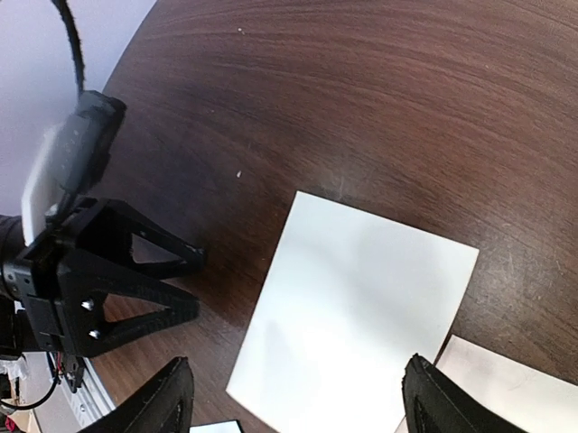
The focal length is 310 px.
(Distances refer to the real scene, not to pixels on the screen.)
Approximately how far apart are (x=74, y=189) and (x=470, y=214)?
20.6 centimetres

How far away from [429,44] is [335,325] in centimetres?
18.1

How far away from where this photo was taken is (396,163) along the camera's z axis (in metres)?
0.162

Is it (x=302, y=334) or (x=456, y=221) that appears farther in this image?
(x=302, y=334)

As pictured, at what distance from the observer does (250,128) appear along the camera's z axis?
21.8 cm

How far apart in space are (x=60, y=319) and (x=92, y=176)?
3.26 inches

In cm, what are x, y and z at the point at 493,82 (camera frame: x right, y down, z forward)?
(11.6, -7.6, 13.9)

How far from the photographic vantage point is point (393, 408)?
0.136 m

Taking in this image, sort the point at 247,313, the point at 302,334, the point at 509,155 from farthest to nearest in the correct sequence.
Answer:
1. the point at 247,313
2. the point at 302,334
3. the point at 509,155

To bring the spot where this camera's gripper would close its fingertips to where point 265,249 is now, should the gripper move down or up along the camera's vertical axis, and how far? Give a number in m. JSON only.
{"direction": "up", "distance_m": 0.032}

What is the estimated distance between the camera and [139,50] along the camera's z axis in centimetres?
35.8

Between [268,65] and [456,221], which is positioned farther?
[268,65]

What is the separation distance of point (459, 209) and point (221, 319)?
0.542ft

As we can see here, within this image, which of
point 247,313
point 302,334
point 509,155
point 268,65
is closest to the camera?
point 509,155

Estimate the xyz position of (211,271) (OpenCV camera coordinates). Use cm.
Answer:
(-5.8, 4.1, 21.2)

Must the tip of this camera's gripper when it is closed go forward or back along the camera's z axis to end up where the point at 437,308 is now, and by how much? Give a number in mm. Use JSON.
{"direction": "forward", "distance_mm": 46}

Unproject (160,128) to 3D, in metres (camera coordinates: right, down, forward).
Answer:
(-0.133, -0.086, 0.280)

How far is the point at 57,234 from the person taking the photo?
13.7cm

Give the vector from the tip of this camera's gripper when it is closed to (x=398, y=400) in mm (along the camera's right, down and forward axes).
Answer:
(55, 45, 44)

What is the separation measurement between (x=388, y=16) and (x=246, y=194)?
6.46 inches

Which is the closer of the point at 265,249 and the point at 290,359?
the point at 290,359

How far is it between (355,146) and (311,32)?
0.109 metres

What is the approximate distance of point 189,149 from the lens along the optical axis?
0.249 m

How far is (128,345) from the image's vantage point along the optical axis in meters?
0.251

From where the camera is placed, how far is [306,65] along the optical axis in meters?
0.204

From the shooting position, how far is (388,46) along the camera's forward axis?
175 millimetres

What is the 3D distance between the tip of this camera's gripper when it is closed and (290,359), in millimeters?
85
